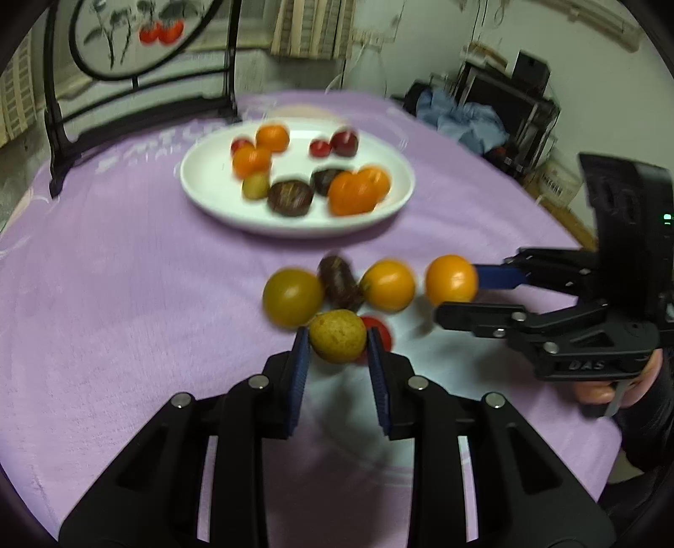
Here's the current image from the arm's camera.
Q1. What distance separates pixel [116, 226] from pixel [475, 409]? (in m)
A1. 0.304 m.

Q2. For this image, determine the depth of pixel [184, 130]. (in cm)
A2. 33.7 cm.

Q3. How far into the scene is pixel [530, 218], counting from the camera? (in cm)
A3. 34.2 cm.

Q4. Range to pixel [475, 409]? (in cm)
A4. 6.5 cm.

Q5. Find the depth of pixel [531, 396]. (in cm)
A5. 14.9 cm.

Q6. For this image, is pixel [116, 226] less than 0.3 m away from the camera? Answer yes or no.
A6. Yes.

